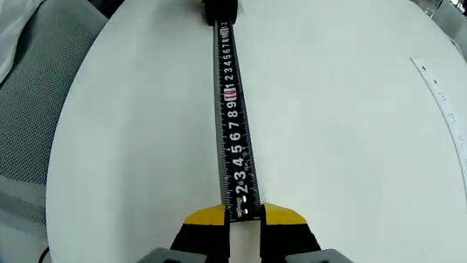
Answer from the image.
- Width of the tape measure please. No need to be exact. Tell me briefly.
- About 24 mm.
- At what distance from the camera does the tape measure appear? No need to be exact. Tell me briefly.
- About 129 mm.
